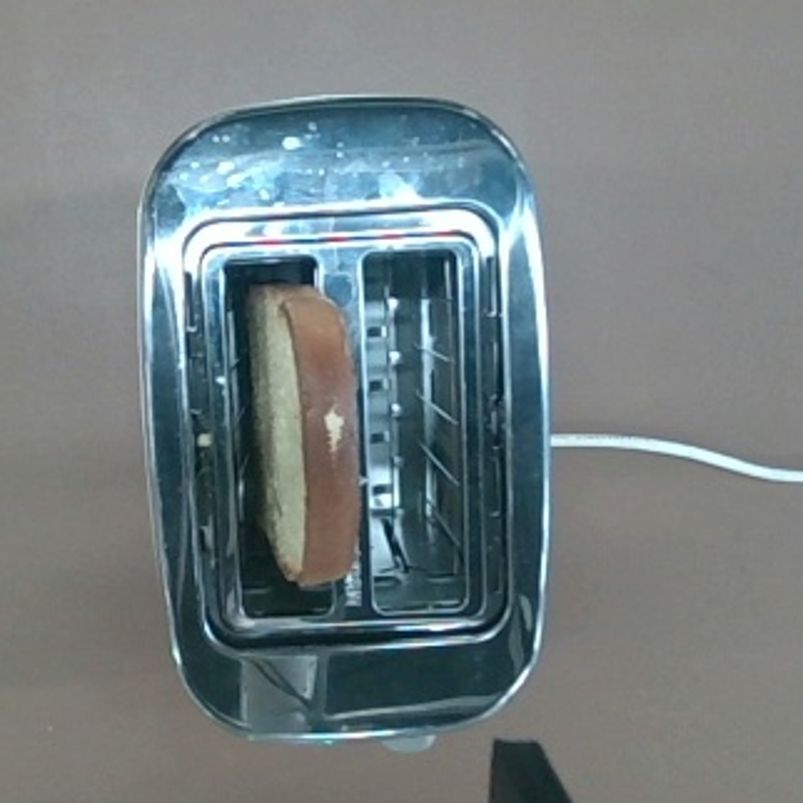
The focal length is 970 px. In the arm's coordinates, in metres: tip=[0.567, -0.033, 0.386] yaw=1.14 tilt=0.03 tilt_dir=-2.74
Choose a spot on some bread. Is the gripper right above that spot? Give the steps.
Bread: at (305, 380)
Where the gripper would land: (258, 509)
Error right in the image: about 0.018 m
Error up in the image: about 0.054 m
Image right, in the arm's axes = (cos(yaw), sin(yaw)) = (cos(1.14), sin(1.14)) = (0.418, 0.909)
Image up, in the arm's axes = (-sin(yaw), cos(yaw)) = (-0.909, 0.418)
Move = error right * image right + error up * image up = 0.018 * (0.418, 0.909) + 0.054 * (-0.909, 0.418) = (-0.042, 0.039) m
Target = tip + move = (0.567, -0.033) + (-0.042, 0.039) = (0.525, 0.006) m
Length of the move = sqrt((-0.042)^2 + 0.039^2) = 0.057 m
Lined up (within 0.02 m)? 0.057 >= 0.02, so no
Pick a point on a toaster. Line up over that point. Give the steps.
Toaster: at (392, 205)
Where the gripper would land: (258, 509)
Error right in the image: about 0.052 m
Error up in the image: about 0.115 m
Image right, in the arm's axes = (cos(yaw), sin(yaw)) = (cos(1.14), sin(1.14)) = (0.418, 0.909)
Image up, in the arm's axes = (-sin(yaw), cos(yaw)) = (-0.909, 0.418)
Move = error right * image right + error up * image up = 0.052 * (0.418, 0.909) + 0.115 * (-0.909, 0.418) = (-0.083, 0.095) m
Target = tip + move = (0.567, -0.033) + (-0.083, 0.095) = (0.484, 0.062) m
Length of the move = sqrt((-0.083)^2 + 0.095^2) = 0.126 m
Lined up before the move (within 0.02 m)? 0.126 >= 0.02, so no
